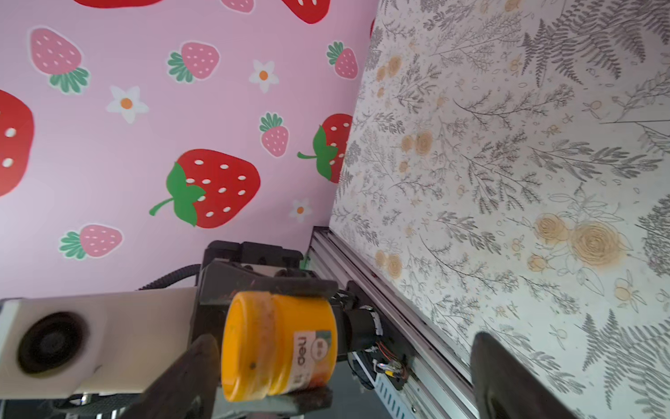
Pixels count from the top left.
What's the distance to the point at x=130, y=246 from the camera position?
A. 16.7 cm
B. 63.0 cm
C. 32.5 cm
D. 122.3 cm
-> B. 63.0 cm
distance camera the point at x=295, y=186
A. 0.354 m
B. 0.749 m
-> B. 0.749 m
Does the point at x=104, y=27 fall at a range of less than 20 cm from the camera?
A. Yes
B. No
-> B. No
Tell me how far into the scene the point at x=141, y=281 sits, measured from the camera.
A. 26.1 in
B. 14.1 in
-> A. 26.1 in
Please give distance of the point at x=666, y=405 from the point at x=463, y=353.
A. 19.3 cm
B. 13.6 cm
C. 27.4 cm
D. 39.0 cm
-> A. 19.3 cm
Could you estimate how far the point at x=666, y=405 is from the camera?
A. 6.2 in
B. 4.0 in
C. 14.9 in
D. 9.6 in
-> D. 9.6 in
